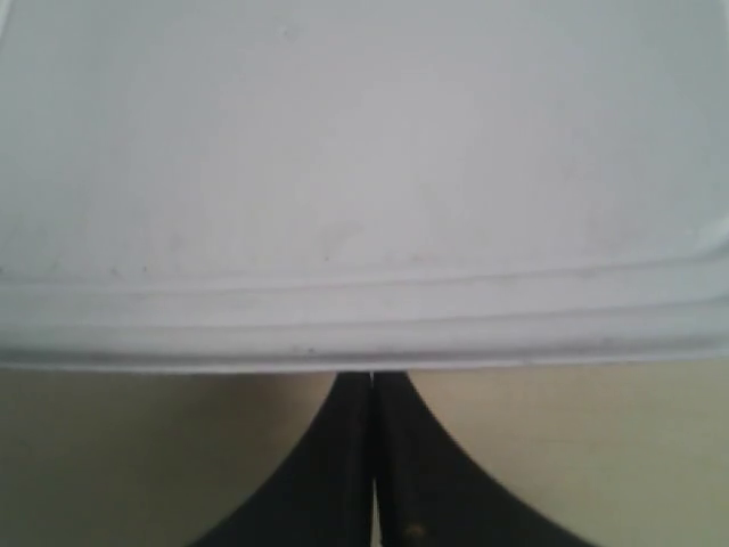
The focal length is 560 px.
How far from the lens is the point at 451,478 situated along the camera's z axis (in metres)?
0.075

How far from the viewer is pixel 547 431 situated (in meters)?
0.141

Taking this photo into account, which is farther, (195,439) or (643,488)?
(195,439)

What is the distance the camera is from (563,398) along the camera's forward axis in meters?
0.143

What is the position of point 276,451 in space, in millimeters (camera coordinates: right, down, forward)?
(-24, 56, 159)

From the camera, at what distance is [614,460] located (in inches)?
5.34

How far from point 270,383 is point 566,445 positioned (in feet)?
0.268

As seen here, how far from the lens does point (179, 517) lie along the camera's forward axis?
0.525ft

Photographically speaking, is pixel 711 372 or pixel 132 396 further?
pixel 132 396

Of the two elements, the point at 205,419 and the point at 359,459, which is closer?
the point at 359,459

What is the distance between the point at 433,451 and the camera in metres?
0.083

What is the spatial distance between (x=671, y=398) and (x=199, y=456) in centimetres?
12.7

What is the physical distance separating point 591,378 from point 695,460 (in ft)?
0.091

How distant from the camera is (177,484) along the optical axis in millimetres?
163

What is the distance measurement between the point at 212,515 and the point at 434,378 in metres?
0.073

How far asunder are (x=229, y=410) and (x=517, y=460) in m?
0.082

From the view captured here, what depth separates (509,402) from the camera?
0.478ft

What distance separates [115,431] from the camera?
0.174 metres

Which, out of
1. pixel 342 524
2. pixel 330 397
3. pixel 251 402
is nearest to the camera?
pixel 342 524

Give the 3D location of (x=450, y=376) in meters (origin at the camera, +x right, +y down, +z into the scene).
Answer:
(0.024, 0.033, 0.152)

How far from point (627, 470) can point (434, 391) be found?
0.049 m

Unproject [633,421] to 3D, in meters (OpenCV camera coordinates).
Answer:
(0.065, 0.041, 0.137)

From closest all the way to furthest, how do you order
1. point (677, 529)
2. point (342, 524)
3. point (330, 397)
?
1. point (342, 524)
2. point (330, 397)
3. point (677, 529)
